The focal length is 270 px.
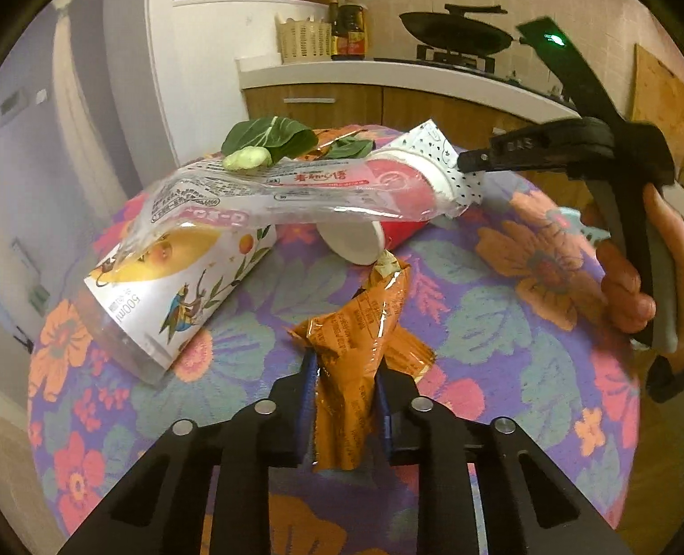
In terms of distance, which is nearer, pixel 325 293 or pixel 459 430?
pixel 459 430

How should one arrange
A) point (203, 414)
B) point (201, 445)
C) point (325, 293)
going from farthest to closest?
1. point (325, 293)
2. point (203, 414)
3. point (201, 445)

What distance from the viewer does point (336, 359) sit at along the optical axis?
0.103m

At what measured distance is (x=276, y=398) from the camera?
3.22 inches

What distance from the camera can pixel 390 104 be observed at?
467mm

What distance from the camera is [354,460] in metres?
0.089

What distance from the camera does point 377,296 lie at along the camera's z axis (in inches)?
4.33

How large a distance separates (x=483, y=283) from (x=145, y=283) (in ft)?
0.629

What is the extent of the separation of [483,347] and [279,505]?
0.424ft

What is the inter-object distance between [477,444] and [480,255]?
147 millimetres

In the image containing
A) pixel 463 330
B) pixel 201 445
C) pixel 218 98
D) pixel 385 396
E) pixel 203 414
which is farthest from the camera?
pixel 218 98

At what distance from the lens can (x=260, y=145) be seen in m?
0.154

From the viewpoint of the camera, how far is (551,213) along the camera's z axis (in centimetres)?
21.8

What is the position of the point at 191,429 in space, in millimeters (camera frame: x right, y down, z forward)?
(-44, 43, 61)

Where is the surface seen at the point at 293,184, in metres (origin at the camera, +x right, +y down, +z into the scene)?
(-0.026, -0.050, 0.139)

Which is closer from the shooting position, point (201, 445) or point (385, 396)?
point (201, 445)

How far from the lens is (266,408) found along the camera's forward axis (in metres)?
0.074

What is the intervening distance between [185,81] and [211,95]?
0.301ft

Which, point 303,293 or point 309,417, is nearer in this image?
point 309,417

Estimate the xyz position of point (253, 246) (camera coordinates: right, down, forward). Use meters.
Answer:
(-0.054, -0.019, 0.161)

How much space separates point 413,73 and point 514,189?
0.322m

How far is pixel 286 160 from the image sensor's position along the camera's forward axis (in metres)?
0.163

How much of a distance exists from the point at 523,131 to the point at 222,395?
214mm
